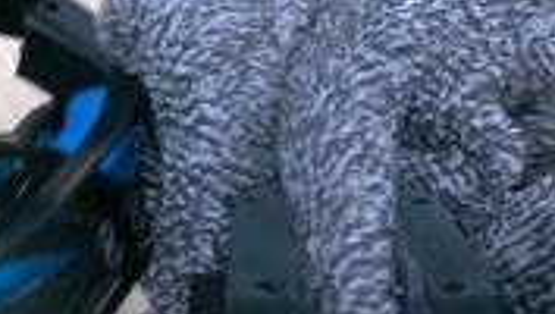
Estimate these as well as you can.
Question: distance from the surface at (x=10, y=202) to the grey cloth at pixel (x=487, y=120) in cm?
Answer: 8.2

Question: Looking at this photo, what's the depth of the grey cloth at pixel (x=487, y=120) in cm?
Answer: 9.8

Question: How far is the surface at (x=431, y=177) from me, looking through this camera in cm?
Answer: 10.0

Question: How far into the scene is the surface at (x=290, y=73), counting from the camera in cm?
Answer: 10.3

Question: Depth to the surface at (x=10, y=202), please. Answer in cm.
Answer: 12.0

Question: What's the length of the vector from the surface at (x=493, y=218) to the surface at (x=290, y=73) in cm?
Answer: 3.6

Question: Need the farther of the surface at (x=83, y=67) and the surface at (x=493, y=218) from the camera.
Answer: surface at (x=83, y=67)

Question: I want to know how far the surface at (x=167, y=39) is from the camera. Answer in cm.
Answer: 10.7

